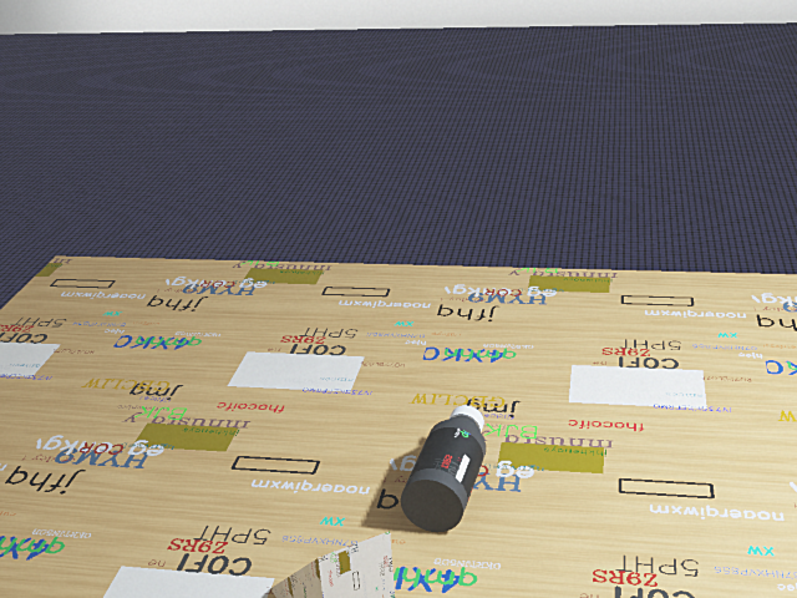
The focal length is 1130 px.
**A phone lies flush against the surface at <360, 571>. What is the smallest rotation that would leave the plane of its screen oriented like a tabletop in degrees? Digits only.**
90

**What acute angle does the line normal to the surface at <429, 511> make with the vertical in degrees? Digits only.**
90

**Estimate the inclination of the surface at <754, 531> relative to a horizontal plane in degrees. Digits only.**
0

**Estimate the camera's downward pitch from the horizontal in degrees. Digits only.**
27

